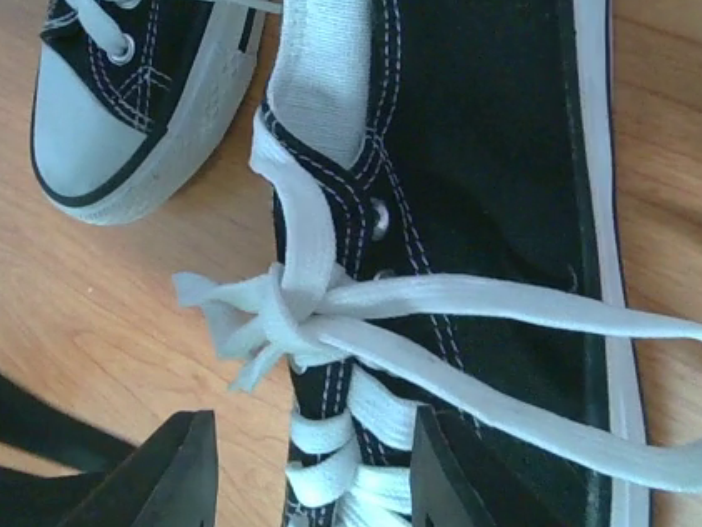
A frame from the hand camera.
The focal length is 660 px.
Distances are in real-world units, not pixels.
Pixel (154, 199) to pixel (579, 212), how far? Approximately 142 millimetres.
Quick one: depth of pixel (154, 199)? 218 millimetres or so.
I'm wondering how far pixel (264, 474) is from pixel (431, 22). It's about 167 millimetres.
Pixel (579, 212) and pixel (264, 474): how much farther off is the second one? Looks like 104 millimetres.
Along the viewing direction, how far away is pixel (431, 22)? It's roughly 139 millimetres from the lens.
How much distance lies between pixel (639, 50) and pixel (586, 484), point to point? Somewhere around 94 millimetres.
